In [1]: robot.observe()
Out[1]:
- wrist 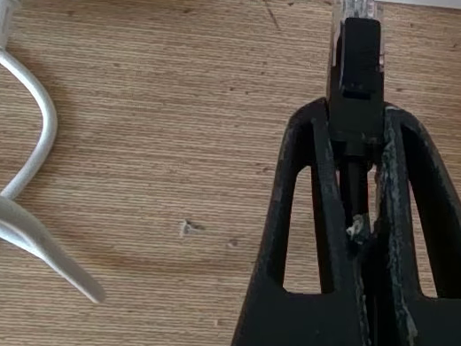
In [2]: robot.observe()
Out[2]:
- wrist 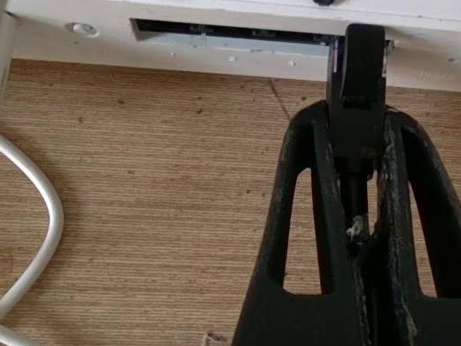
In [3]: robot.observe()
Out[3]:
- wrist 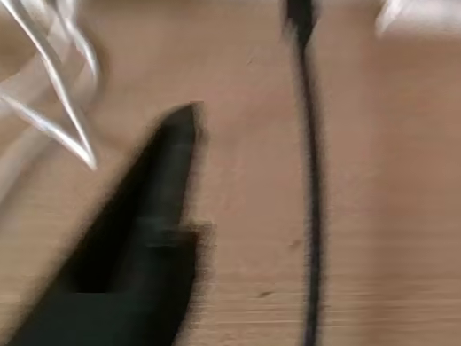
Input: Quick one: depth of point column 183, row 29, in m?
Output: 0.209 m
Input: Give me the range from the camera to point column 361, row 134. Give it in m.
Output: 0.199 m
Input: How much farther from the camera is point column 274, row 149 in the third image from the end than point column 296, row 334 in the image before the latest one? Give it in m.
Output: 0.069 m
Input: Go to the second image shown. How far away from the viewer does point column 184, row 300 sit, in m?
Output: 0.140 m
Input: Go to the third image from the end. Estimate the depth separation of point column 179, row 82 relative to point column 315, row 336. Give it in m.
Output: 0.073 m
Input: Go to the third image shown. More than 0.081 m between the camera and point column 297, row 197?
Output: yes
